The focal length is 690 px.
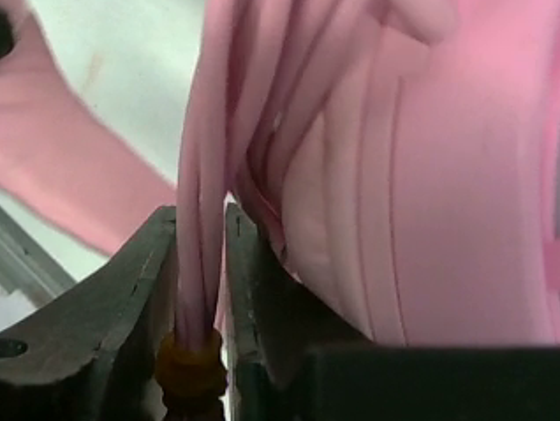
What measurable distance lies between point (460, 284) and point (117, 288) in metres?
0.048

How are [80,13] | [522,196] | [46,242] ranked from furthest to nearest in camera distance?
[46,242]
[80,13]
[522,196]

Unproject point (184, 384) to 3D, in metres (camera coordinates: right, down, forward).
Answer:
(-0.014, 0.026, 0.103)

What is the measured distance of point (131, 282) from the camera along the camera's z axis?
0.327 feet

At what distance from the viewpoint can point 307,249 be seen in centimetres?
10.6

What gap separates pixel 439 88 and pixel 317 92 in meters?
0.017

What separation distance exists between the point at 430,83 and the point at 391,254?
0.080 ft

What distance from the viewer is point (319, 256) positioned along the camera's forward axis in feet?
0.346

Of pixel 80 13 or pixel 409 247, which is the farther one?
pixel 80 13

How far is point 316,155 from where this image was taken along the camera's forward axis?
104 millimetres

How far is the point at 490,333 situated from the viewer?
0.097 m

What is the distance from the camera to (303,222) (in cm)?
10.6

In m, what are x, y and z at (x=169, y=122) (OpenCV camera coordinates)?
(-0.054, -0.043, 0.331)

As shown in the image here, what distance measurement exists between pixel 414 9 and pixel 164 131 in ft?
0.822

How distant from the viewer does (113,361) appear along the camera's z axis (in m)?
0.071

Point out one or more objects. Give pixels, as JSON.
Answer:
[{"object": "round ear cup", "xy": [550, 122]}, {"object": "thin pink cable", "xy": [224, 140]}]

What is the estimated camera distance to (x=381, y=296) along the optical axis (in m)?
0.101

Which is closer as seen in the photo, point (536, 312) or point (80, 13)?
point (536, 312)
